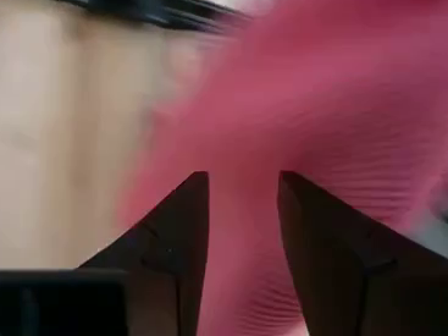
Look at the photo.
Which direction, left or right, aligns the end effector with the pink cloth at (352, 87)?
Right
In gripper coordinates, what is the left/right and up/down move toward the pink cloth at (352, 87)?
Right by 3 centimetres / up by 2 centimetres
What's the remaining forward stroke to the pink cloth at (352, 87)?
2 centimetres
